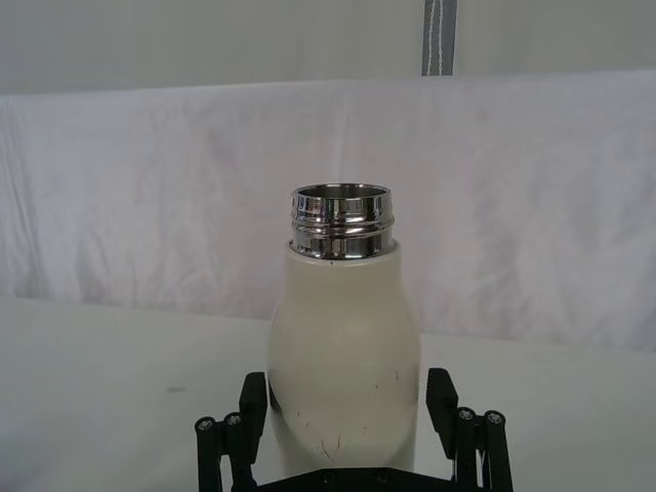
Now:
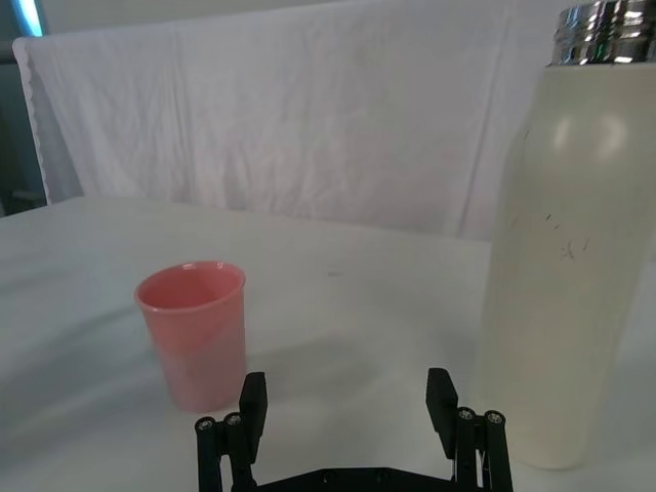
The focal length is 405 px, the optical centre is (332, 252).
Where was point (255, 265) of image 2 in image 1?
[88, 386]
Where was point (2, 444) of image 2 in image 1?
out of view
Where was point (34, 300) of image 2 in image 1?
out of view
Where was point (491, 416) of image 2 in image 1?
on the gripper
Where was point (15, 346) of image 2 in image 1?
out of view
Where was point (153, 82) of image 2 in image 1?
out of view
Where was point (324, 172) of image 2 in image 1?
[186, 256]
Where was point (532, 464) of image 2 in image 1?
out of view
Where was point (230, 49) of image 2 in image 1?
[73, 129]
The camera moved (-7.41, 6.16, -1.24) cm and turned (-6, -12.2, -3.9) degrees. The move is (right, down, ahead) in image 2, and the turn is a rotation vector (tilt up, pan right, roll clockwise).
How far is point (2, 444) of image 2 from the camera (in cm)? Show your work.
Match in image 1: out of view, so can't triangulate
Estimated depth ~ 25.0 cm
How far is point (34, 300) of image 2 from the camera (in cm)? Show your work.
Match in image 1: out of view, so can't triangulate
Estimated depth ~ 42.2 cm
